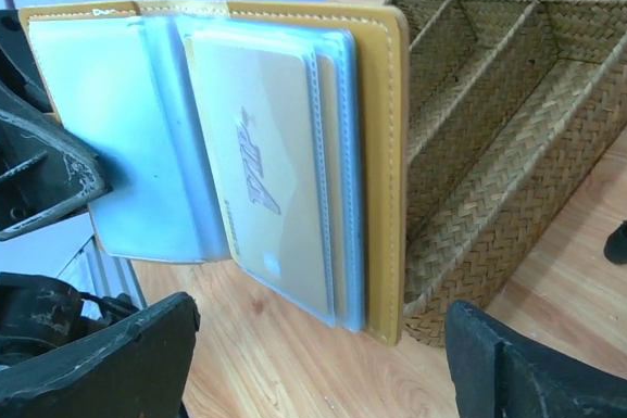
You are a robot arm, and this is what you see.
How far the fingers are from the brown woven compartment tray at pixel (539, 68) in m? Format: JSON
Answer:
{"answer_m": 0.319}
gripper pushed 0.03 meters where it points... still short of the card holder at pixel (113, 74)? Format: JSON
Answer:
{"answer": true}
How far across, left or right, is the card holder at pixel (113, 74) from the jaws in m? Format: JSON Positive means right.
Answer:
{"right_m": -0.071}
